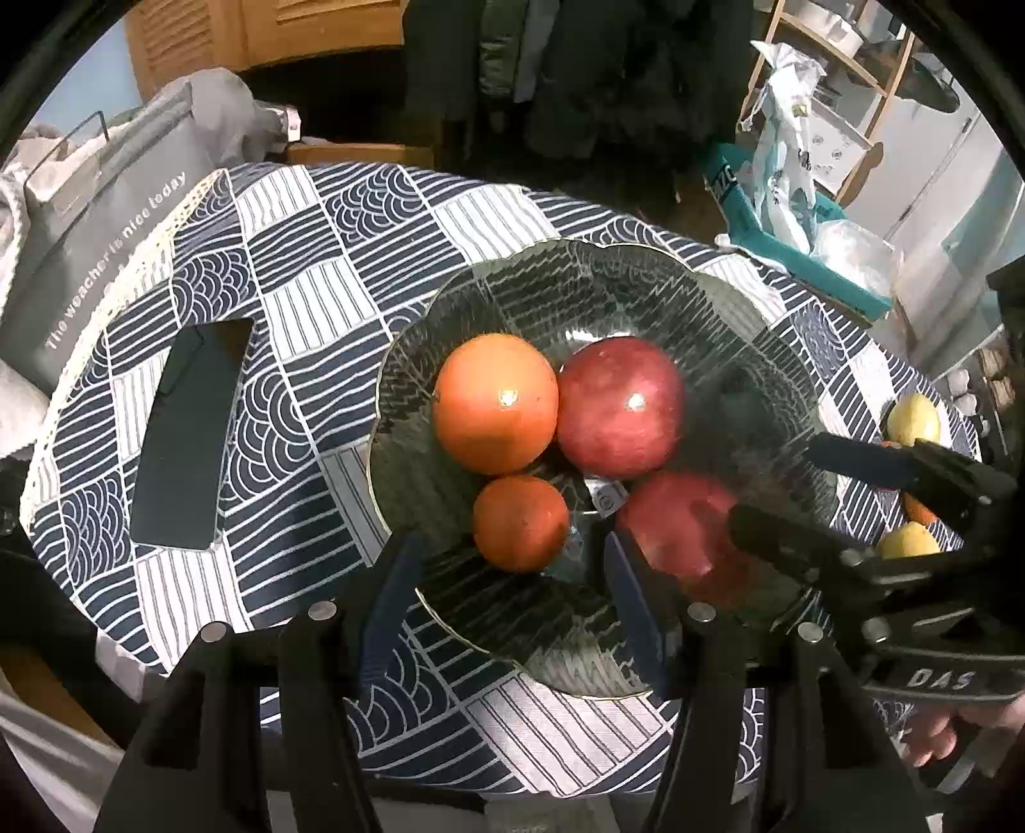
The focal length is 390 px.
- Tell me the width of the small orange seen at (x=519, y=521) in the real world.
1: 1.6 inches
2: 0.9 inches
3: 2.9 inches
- 1: 1.6 inches
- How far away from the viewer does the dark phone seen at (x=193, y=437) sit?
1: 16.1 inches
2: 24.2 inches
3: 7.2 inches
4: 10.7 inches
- 3: 7.2 inches
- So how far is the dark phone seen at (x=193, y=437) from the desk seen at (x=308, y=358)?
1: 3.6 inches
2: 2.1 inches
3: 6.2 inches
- 1: 3.6 inches
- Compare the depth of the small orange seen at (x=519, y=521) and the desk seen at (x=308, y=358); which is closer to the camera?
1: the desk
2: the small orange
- 2: the small orange
